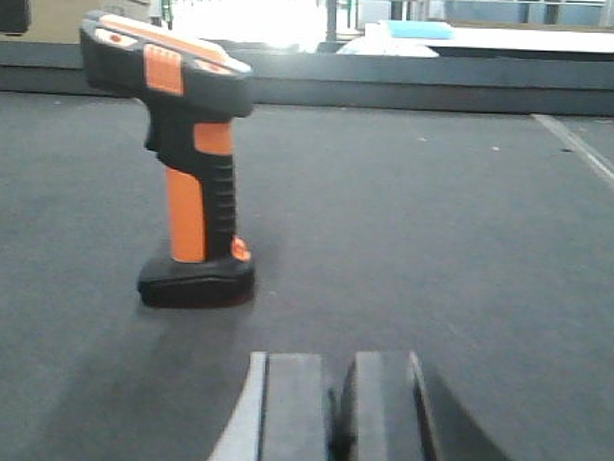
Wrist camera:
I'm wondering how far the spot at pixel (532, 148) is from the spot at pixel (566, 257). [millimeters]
Around 336 mm.
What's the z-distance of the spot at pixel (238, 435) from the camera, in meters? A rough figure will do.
0.09 m.
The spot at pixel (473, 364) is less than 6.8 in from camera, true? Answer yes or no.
no
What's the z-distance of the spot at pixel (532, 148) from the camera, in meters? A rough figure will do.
Its depth is about 0.84 m.
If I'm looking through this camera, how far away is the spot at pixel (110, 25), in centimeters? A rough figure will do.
Estimated at 39 cm.
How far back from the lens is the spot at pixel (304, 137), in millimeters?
The depth is 875 mm.
